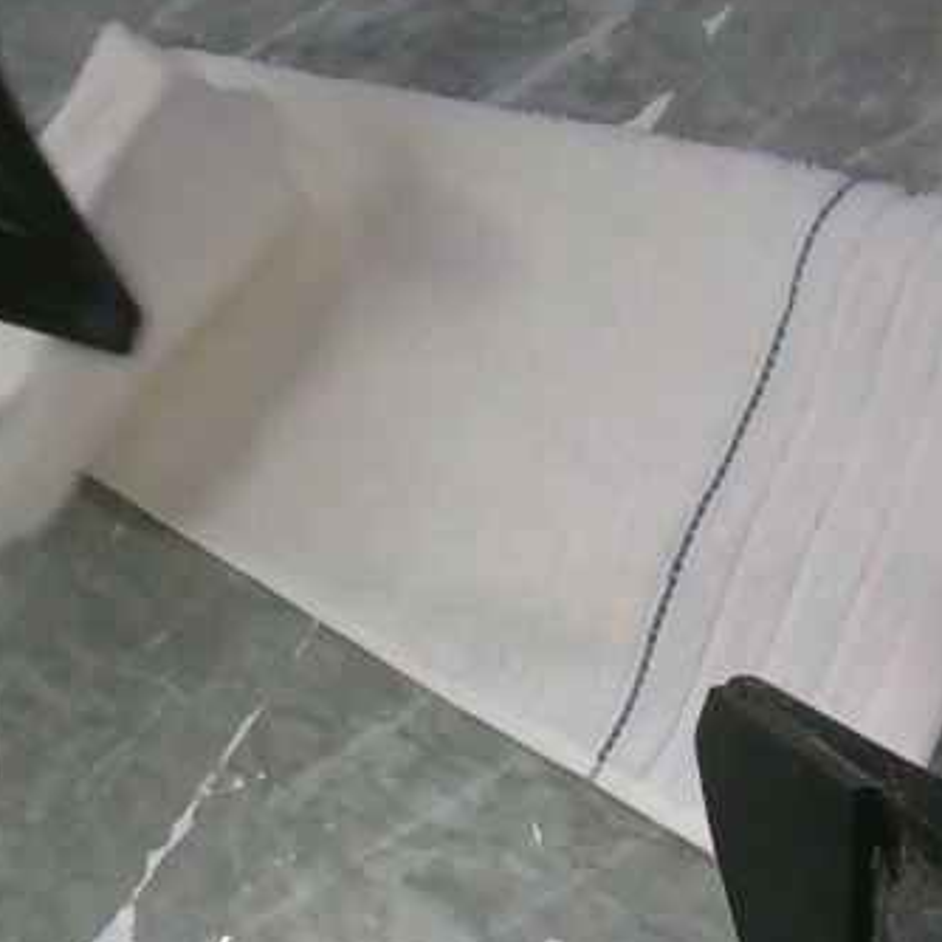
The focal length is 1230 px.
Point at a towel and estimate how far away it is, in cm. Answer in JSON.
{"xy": [624, 404], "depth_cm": 32.8}
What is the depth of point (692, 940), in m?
0.284
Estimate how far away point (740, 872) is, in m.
0.132
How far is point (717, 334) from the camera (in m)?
0.318
